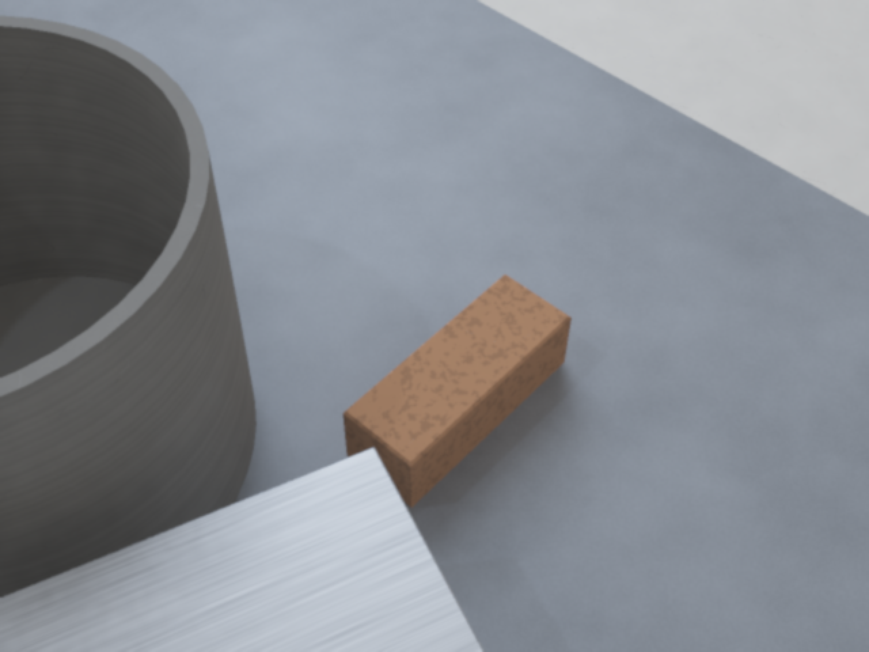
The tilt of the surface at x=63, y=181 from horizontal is 89 degrees.
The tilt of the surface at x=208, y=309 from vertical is 0 degrees.
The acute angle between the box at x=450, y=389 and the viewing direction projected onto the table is 42 degrees.
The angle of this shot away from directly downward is 39 degrees.
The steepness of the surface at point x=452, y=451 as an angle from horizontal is 90 degrees.
